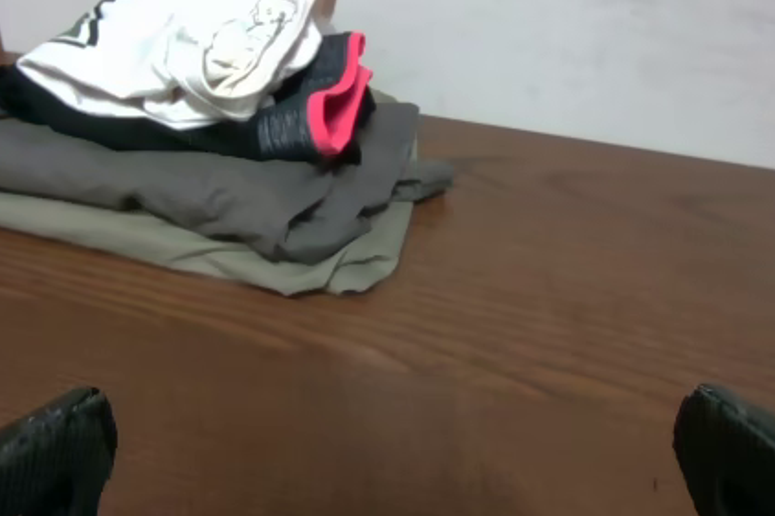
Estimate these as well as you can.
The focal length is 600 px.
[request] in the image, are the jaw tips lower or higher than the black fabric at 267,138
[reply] lower
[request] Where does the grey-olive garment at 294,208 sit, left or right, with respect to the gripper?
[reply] left
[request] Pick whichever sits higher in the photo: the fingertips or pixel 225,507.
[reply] the fingertips
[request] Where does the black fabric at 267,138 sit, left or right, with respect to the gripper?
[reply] left
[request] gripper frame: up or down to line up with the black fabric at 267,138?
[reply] down
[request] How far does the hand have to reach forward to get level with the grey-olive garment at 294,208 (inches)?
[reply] 9.4
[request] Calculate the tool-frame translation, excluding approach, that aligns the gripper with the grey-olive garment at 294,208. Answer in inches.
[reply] left 2.4, down 3.2
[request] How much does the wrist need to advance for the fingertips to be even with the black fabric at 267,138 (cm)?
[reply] 28.2
